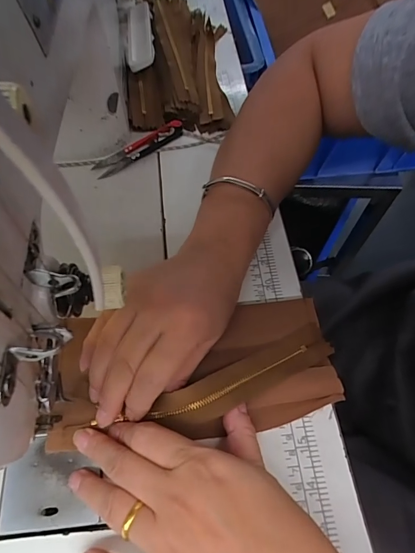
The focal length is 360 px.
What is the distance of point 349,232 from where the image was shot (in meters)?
0.873

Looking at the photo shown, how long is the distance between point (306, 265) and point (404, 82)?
533 mm

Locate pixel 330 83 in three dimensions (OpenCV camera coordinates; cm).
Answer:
(10.8, -16.9, 32.7)

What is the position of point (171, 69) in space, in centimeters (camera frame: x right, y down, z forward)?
(-4.2, -23.8, 42.1)

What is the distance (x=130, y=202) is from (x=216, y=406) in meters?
0.215

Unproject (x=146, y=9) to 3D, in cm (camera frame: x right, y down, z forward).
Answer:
(-6.6, -28.3, 39.1)

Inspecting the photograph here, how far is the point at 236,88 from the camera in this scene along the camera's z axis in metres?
0.633

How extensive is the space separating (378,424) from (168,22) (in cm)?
53.8

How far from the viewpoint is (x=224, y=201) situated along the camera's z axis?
0.295 metres

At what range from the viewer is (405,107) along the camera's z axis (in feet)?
0.920

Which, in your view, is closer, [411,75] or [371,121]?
[411,75]

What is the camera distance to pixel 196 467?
190 mm

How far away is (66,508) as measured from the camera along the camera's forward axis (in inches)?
8.69

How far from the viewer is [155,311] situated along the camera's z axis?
0.716 ft

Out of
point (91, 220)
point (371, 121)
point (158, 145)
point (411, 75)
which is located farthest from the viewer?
point (158, 145)

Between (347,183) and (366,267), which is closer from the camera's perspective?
(347,183)

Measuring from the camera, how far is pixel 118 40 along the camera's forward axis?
398mm

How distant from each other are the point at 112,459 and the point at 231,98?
63.3 centimetres

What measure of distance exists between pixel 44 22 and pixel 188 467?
0.750 feet

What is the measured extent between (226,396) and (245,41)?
65.7 centimetres

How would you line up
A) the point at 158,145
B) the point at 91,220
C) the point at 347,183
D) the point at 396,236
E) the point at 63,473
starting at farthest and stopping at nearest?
the point at 396,236 → the point at 347,183 → the point at 158,145 → the point at 91,220 → the point at 63,473

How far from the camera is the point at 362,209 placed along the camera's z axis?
85.4 cm

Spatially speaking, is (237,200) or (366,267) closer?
(237,200)
